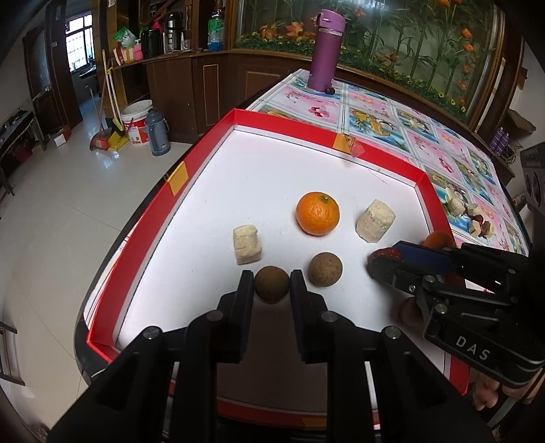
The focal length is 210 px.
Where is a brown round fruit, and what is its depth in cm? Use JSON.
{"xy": [271, 284], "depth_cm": 11.3}
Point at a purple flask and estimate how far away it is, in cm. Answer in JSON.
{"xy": [326, 51], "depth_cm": 34.4}
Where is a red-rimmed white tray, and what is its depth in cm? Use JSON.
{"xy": [259, 164], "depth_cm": 20.1}
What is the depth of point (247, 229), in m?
0.127
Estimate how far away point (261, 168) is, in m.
0.198
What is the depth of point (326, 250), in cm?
15.2
